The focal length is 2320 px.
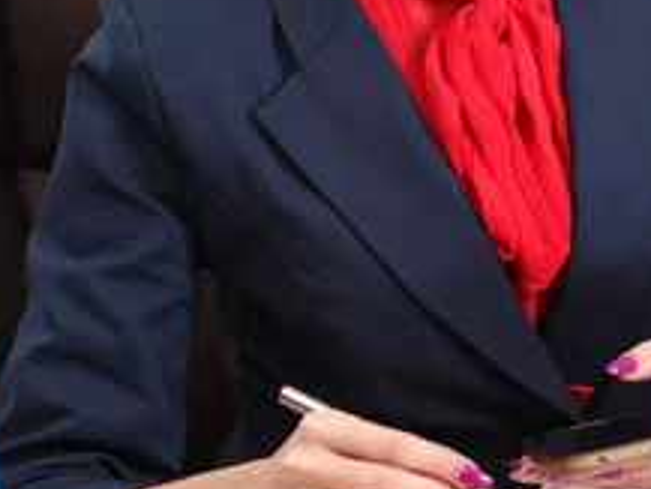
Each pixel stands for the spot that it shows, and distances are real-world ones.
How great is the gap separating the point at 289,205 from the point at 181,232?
77 mm

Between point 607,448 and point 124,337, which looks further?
point 124,337

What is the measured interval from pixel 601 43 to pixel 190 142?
0.28 metres

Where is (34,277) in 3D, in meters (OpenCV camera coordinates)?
(-0.18, 0.02, 1.47)

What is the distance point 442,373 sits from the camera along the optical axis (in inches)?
59.5

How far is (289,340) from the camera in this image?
5.10ft

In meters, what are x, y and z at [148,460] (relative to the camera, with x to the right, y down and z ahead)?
(-0.11, 0.13, 1.46)

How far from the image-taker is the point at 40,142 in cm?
183

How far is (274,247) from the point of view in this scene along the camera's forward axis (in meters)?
1.49

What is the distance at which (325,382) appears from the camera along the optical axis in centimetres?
156

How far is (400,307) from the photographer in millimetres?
1490

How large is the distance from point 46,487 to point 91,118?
10.1 inches

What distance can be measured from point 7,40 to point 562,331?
0.54 metres

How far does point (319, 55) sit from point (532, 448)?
38cm

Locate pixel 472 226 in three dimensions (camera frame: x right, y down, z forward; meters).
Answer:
(0.09, -0.01, 1.47)

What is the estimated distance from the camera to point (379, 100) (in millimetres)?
1474

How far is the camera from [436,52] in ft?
4.88

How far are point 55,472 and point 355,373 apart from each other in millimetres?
232

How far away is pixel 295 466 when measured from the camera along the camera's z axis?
1199 millimetres
